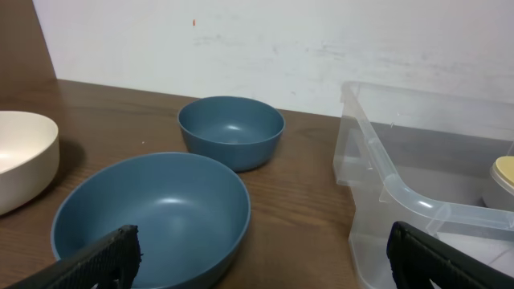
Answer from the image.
Sorting detections by x ascending, would the container at pixel (423, 140) come after or before an object sitting exactly at the image centre? after
Should a centred tool travel away from or towards the left side of the frame to grab the white bowl at pixel (29, 131)? towards
